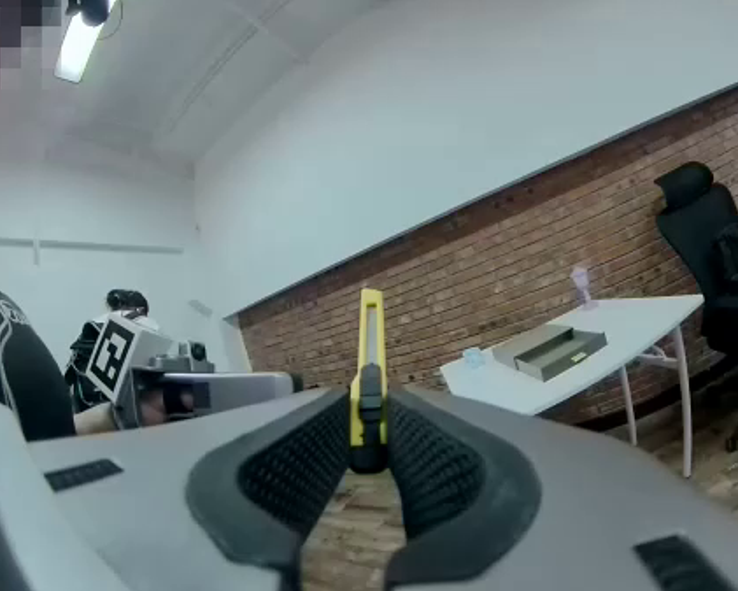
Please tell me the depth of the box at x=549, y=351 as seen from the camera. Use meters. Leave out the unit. 0.747
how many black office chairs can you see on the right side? there's one black office chair on the right.
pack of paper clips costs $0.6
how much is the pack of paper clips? $0.6
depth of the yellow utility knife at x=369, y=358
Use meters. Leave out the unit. 0.127
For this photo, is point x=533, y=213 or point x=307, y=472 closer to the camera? point x=307, y=472
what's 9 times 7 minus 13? it's 50
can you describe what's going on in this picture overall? a gripper is holding a yellow utility knife upright in a room with white upper walls and brick below. there's a white table with a box and a couple of small items on it to the right, next to a black chair. on the left there's someone with dark hair in the background and a white cube with a black square marker.
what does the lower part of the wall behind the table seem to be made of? it looks like it's made of brick.
